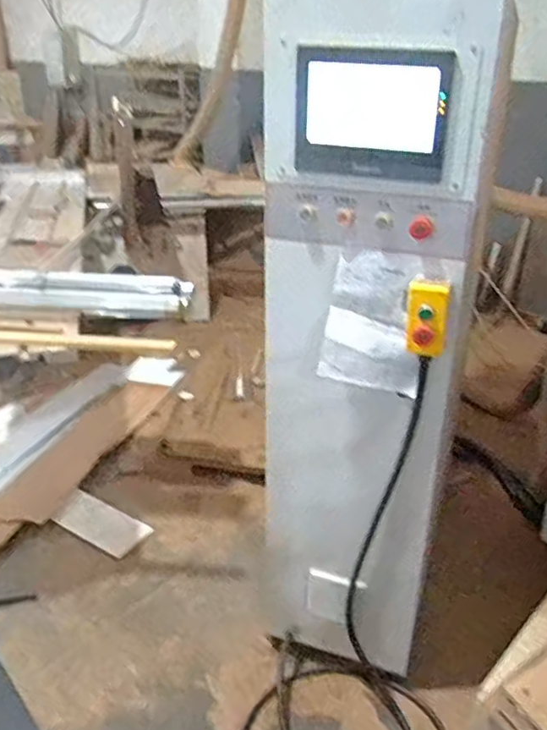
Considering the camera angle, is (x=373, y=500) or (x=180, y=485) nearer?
(x=373, y=500)

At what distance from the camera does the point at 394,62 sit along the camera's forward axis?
1012 millimetres

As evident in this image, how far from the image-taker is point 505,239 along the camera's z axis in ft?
8.828

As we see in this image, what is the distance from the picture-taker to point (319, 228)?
3.655ft

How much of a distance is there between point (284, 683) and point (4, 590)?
905mm

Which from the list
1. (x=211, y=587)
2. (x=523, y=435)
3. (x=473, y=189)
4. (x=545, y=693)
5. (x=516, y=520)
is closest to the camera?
(x=473, y=189)

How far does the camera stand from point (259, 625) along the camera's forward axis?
1774 millimetres

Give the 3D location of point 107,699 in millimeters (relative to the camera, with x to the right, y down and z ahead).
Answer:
(-414, 843, 1572)

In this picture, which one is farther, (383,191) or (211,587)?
(211,587)

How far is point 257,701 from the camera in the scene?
61.28 inches

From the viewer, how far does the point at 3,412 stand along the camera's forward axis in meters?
2.723

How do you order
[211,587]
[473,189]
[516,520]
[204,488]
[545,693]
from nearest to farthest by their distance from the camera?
[473,189]
[545,693]
[516,520]
[211,587]
[204,488]

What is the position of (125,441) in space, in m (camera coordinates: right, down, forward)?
(-0.583, 0.304, 2.451)

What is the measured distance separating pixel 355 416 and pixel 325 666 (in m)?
0.768

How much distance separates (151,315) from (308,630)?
945 mm

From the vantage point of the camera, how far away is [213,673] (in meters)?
1.652

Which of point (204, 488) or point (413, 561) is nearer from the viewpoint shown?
point (413, 561)

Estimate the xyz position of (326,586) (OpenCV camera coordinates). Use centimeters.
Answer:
(13.6, 55.4, 151.2)

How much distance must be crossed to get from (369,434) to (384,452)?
0.214 feet

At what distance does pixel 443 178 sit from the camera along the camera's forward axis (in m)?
1.004

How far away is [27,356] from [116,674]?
2.855 ft

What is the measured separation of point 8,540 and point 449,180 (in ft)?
6.000

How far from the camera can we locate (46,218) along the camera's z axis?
267.2 cm
